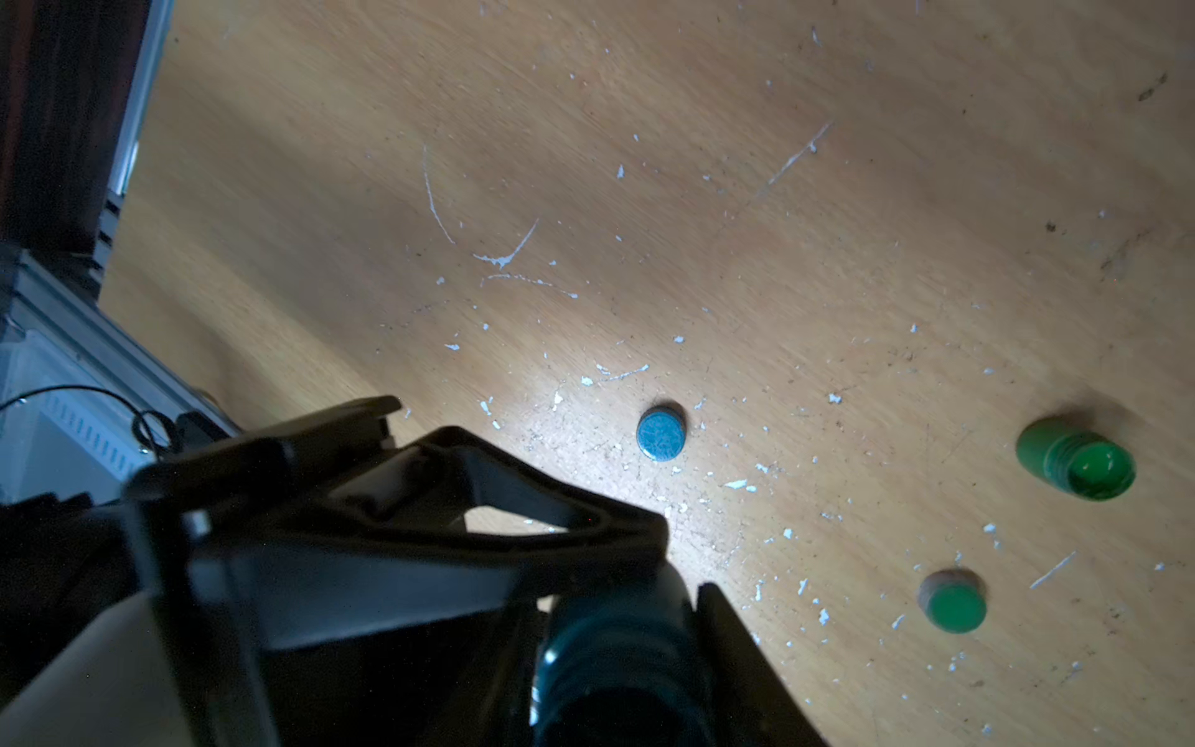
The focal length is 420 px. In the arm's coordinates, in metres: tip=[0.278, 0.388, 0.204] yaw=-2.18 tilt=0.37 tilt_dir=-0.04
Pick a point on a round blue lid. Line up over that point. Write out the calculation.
Round blue lid: at (661, 426)
Where the gripper would land: (607, 608)
Offset right in the image ≈ -0.002 m
Offset up in the image ≈ -0.011 m (measured parallel to the ground, though from here the point appears above the landing spot)
Image right, in the arm's axes = (cos(yaw), sin(yaw)) = (cos(-2.18), sin(-2.18)) = (-0.572, -0.820)
Image up, in the arm's axes = (-sin(yaw), cos(yaw)) = (0.820, -0.572)
Move = offset right × image right + offset up × image up = -0.002 × (-0.572, -0.820) + (-0.011) × (0.820, -0.572) = (-0.008, 0.008) m
Goal = tip + move = (0.278, 0.388) + (-0.008, 0.008) = (0.270, 0.396) m
Distance to move = √((-0.008)² + 0.008²) = 0.011 m
Lined up before moving (within 0.02 m)? 0.011 < 0.02, so yes
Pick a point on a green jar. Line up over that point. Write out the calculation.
Green jar: at (1068, 455)
Where the gripper would land: (607, 608)
Offset right in the image ≈ 0.208 m
Offset up in the image ≈ -0.006 m (measured parallel to the ground, though from here the point appears above the landing spot)
Image right, in the arm's axes = (cos(yaw), sin(yaw)) = (cos(-2.18), sin(-2.18)) = (-0.572, -0.820)
Image up, in the arm's axes = (-sin(yaw), cos(yaw)) = (0.820, -0.572)
Move = offset right × image right + offset up × image up = 0.208 × (-0.572, -0.820) + (-0.006) × (0.820, -0.572) = (-0.124, -0.167) m
Goal = tip + move = (0.278, 0.388) + (-0.124, -0.167) = (0.154, 0.221) m
Distance to move = √((-0.124)² + (-0.167)²) = 0.208 m
Lined up before moving (within 0.02 m)? 0.208 ≥ 0.02, so no
